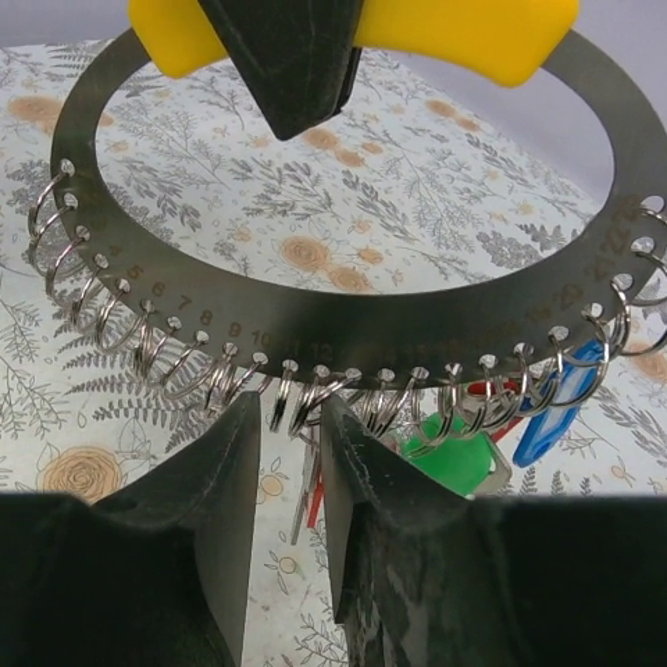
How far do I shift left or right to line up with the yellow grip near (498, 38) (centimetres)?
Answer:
Should be 3.9 cm to the right.
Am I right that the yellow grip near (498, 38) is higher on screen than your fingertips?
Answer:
Yes.
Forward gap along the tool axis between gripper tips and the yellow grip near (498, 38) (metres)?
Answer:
Approx. 0.026 m.
